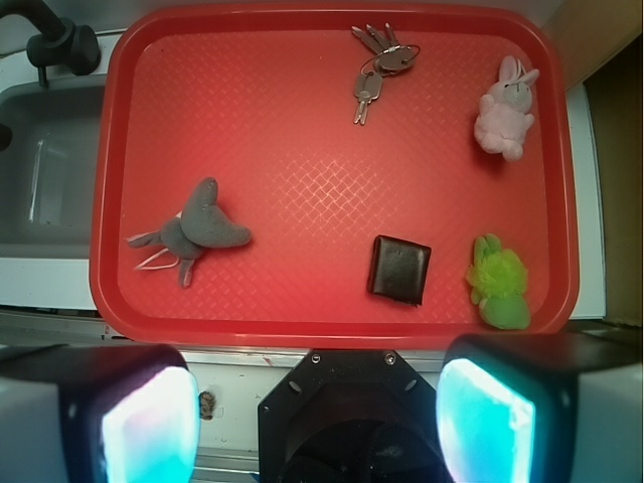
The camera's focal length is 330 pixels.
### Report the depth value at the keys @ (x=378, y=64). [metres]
0.289

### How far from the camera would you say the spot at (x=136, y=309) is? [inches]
10.8

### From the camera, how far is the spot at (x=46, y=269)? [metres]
0.284

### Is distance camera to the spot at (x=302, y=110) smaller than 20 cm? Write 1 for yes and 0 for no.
0

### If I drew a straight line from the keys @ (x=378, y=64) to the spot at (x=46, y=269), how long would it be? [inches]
13.8

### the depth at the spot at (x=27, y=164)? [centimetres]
29.3

